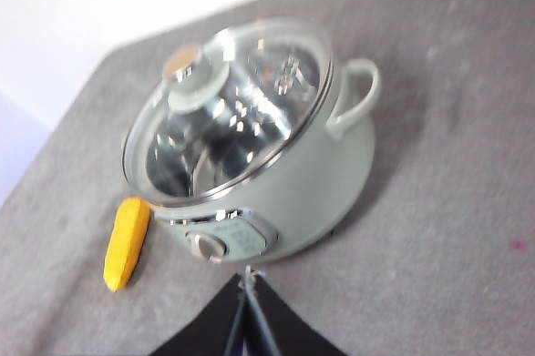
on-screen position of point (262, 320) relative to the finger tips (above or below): Below
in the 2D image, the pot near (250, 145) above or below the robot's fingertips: Above
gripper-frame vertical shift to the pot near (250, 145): Down: 4.5 cm
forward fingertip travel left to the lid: 38.1 cm
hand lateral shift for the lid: Left: 1.8 cm
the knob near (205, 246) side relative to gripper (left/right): Left
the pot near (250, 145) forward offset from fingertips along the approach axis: 38.9 cm
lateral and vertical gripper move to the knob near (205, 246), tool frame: Left: 4.0 cm, then down: 9.9 cm
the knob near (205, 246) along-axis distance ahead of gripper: 21.8 cm
